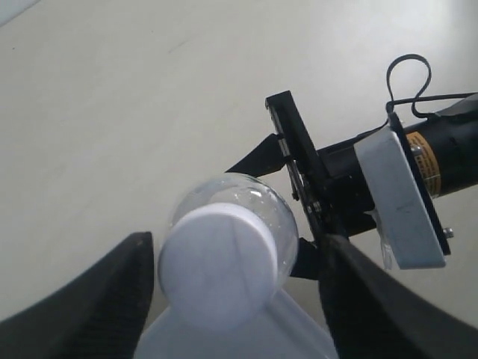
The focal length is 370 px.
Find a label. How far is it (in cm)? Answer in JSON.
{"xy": [427, 162], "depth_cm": 23.1}
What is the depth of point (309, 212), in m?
0.236
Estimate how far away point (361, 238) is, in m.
0.358
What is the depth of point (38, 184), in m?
0.324
